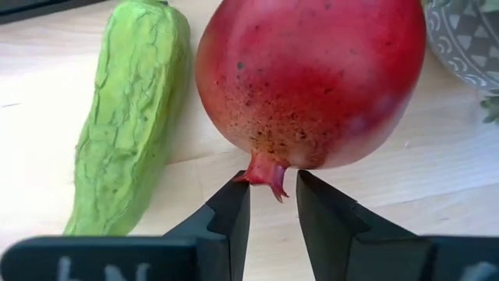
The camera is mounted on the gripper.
> Current distance from fingertips to the wrinkled green gourd located at [143, 76]?
75 mm.
> What's the move from fingertips to the red pomegranate, per gripper axis?
Right by 7 mm, up by 50 mm, back by 19 mm.
